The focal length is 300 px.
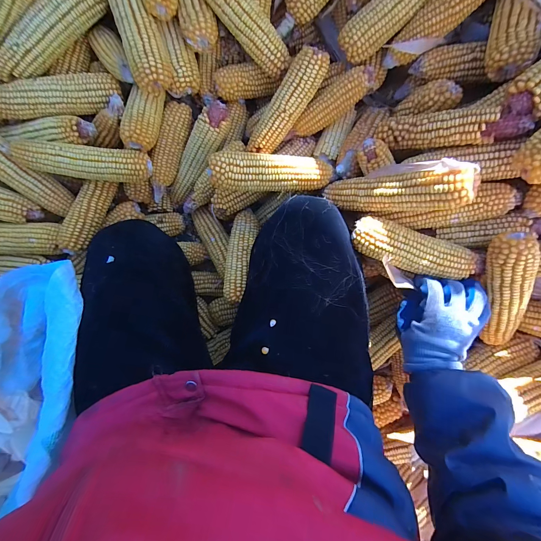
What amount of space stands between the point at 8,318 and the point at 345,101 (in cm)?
62.0

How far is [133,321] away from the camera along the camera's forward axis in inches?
16.36

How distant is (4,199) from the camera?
46.9 centimetres

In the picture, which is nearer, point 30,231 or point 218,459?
point 218,459

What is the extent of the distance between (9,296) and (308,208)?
0.47m

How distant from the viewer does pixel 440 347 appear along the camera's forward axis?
38.9 cm

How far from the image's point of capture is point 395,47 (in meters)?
0.42

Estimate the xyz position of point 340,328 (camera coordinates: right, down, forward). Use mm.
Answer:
(87, 73, 372)

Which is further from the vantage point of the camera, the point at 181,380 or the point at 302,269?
the point at 302,269

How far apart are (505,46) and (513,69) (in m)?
0.03

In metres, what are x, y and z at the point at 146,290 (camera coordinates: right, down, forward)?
(-0.180, 0.029, 0.433)

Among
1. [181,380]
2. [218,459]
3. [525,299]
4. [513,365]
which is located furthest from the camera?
[513,365]

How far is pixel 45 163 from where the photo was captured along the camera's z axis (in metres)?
0.45

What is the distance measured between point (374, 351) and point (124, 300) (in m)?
0.40

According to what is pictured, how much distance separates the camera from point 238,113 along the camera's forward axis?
52.2 centimetres

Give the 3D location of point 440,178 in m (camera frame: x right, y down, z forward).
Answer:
(0.202, -0.110, 0.353)

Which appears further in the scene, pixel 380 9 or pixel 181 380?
pixel 380 9

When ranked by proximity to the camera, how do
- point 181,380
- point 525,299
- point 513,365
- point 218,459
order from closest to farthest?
1. point 218,459
2. point 181,380
3. point 525,299
4. point 513,365

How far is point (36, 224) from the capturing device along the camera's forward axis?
1.634ft

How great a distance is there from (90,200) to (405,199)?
0.49 meters

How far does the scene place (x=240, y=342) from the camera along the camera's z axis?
40.0cm

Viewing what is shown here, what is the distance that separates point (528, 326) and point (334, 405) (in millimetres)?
339

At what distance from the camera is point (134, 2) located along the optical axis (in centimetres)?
42.4
